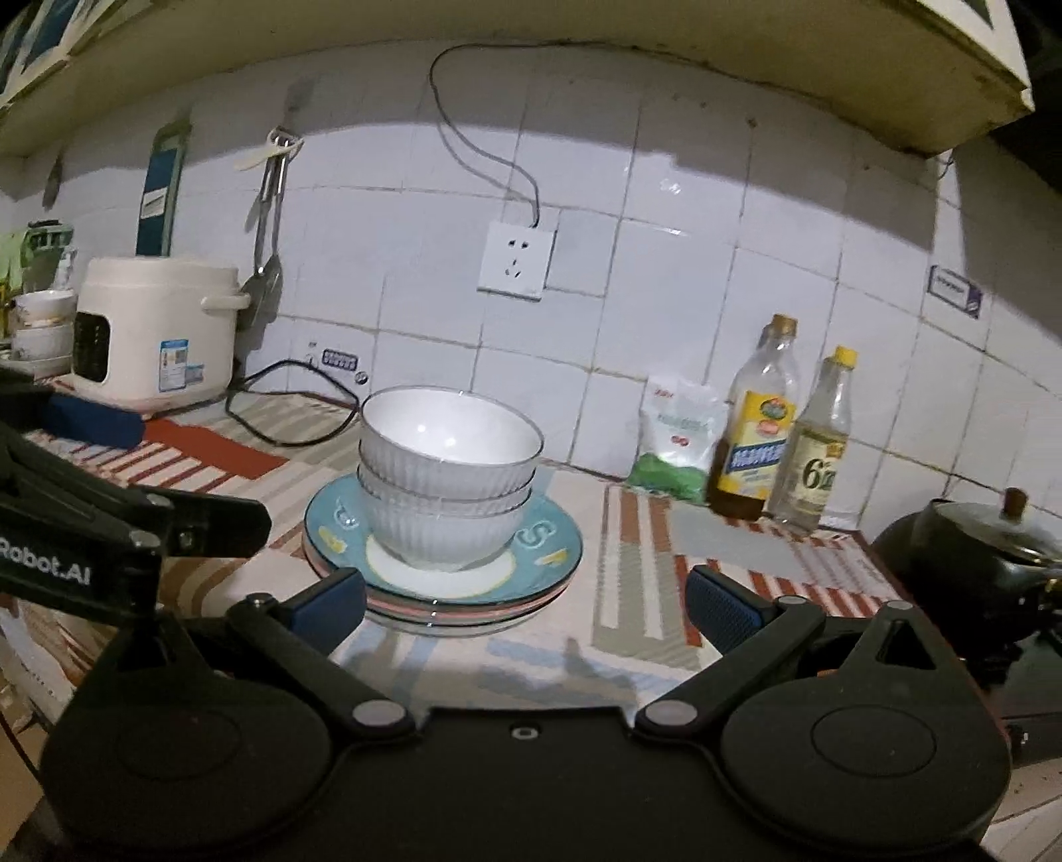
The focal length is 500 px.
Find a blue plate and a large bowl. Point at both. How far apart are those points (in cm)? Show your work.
Blue plate: pixel (543, 552), depth ≈ 36.6 cm
Large bowl: pixel (451, 444), depth ≈ 35.4 cm
Gap in the image plane ≈ 10.4 cm
Depth gap = 36.6 − 35.4 = 1.2 cm
Straight-line distance = √(gap in the image plane² + depth gap²) = √(10.4² + 1.2²) = 10.5 cm
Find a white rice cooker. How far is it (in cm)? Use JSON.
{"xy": [152, 321], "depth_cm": 46.9}
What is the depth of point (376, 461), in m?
0.283
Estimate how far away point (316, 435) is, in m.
0.586
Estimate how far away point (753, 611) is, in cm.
9.5
